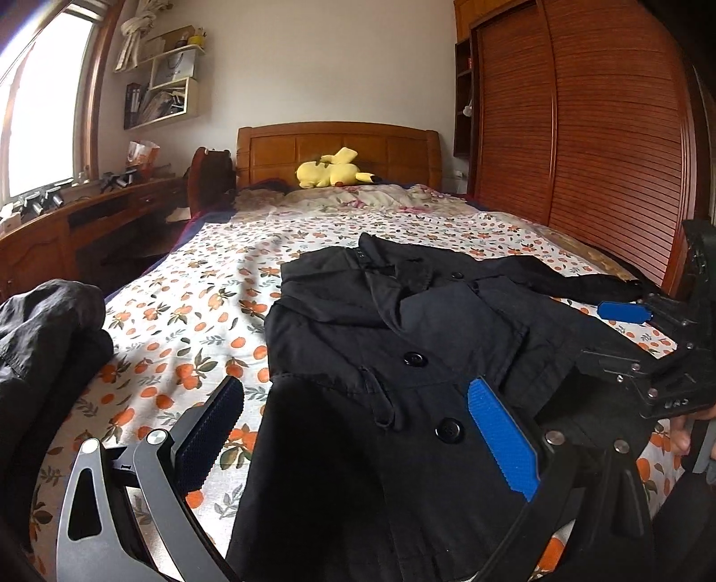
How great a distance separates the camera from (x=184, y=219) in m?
1.304

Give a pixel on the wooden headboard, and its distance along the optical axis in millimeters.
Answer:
(313, 143), 1718 millimeters

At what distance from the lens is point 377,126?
176.3 centimetres

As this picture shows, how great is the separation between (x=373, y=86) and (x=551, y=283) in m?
2.008

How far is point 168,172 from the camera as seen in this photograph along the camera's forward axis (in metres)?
1.615

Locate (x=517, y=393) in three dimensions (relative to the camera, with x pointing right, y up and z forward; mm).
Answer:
(167, -97, 241)

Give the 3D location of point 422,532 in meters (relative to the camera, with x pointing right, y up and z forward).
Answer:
(0.042, -0.151, 0.129)

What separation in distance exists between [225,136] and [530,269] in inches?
83.57

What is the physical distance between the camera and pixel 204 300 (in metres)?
0.427

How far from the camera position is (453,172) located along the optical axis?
2.057 m

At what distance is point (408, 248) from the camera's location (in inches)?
25.49

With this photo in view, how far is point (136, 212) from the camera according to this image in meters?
1.108

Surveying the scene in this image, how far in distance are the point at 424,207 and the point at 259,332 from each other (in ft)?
4.316

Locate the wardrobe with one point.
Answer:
(604, 134)

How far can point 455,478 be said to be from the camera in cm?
17.2

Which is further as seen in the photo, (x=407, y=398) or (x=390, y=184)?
(x=390, y=184)

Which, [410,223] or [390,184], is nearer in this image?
[410,223]

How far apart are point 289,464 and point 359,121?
2182mm

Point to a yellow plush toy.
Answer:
(334,170)

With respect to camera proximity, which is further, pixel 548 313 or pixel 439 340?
pixel 548 313
